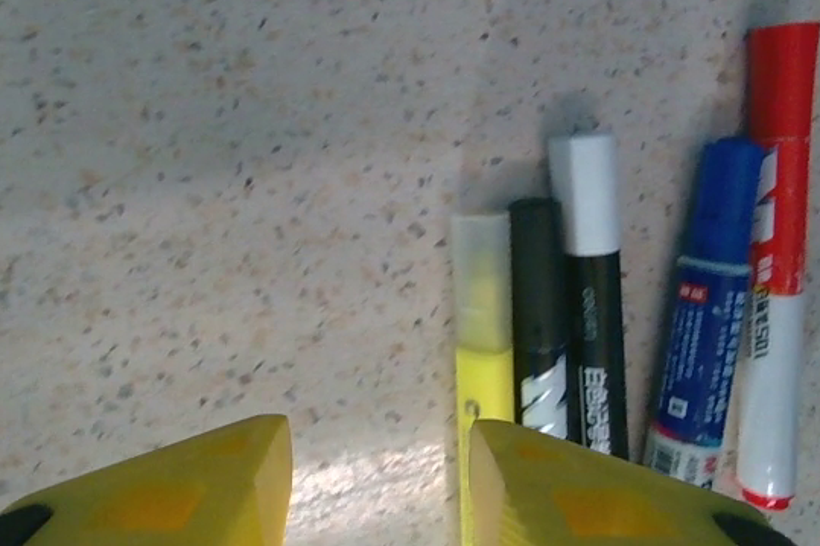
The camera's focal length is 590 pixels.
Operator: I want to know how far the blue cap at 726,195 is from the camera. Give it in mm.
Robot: 159 mm
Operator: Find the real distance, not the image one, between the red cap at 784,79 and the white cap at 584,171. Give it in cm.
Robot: 6.5 cm
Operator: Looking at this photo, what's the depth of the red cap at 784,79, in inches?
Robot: 6.3 in
